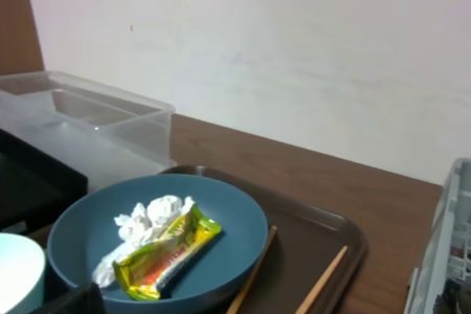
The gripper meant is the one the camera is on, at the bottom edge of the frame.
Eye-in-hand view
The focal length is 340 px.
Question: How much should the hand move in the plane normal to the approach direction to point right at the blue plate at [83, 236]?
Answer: left: 0.184m, down: 0.115m

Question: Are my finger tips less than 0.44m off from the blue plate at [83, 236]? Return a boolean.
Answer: true

